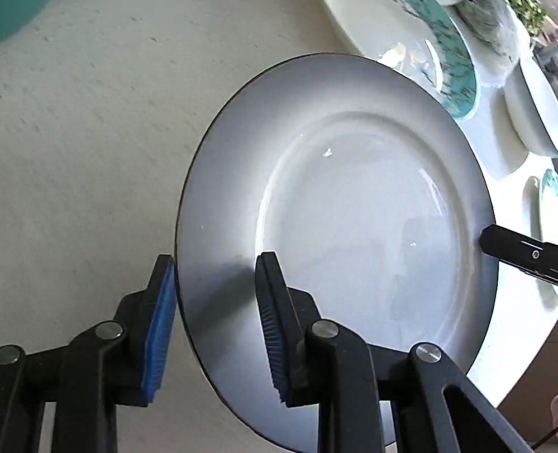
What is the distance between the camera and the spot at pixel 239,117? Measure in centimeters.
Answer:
14.4 centimeters
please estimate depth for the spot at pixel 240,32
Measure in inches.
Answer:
10.6 inches
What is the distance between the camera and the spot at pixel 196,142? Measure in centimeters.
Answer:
23.9 centimeters
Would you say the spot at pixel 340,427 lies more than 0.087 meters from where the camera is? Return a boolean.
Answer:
False
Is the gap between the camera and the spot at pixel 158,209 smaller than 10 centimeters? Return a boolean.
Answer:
False
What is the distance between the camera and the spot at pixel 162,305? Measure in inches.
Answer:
3.9 inches
